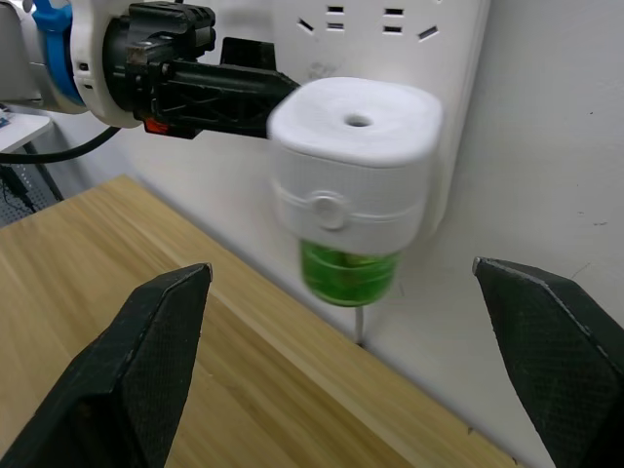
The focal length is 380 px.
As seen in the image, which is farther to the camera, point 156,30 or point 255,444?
point 255,444

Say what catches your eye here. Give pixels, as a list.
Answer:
- heater (353, 171)
- green liquid bottle (349, 274)

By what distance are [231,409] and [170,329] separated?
0.919 ft

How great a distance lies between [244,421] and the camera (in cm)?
31.2

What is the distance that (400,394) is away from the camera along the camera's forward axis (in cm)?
32.3

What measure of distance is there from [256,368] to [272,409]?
41 mm

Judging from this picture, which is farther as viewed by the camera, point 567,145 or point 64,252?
point 64,252

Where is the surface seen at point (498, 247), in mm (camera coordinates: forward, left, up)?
(200, -99, -6)

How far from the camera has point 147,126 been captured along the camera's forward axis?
0.18 m

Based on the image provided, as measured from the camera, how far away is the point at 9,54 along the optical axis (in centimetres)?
17.3

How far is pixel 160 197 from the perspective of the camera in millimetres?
562

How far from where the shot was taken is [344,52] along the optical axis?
0.15m

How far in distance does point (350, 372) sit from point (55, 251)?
410 millimetres

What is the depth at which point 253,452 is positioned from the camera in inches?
11.60

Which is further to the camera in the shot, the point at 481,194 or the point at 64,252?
the point at 64,252

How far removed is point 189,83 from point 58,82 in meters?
0.07

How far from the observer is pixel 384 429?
30.4cm

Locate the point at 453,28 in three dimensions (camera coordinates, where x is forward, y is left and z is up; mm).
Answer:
(131, -50, 73)
